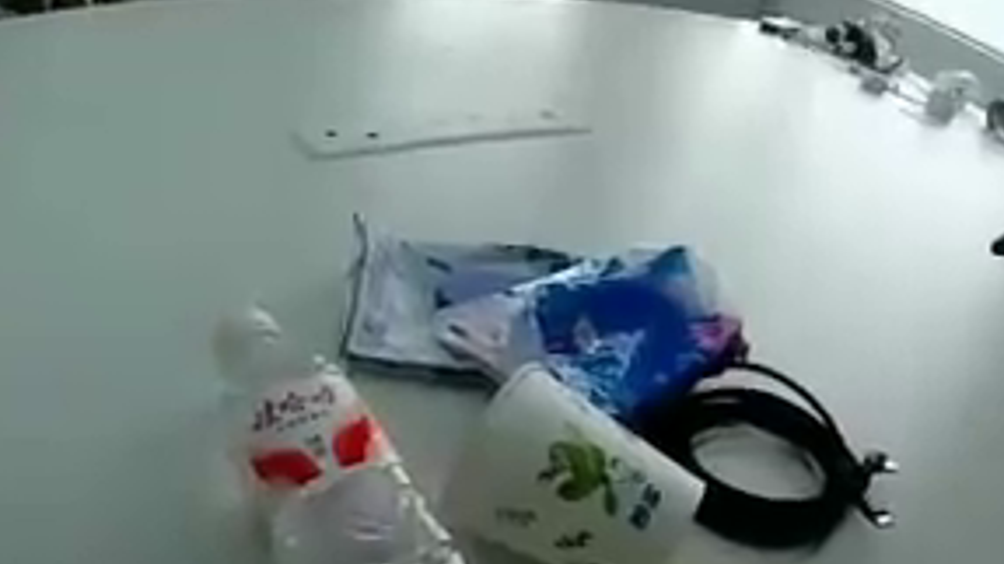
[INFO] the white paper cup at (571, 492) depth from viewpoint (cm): 25.0
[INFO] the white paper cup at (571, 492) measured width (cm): 5.7
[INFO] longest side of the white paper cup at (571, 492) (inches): 3.1
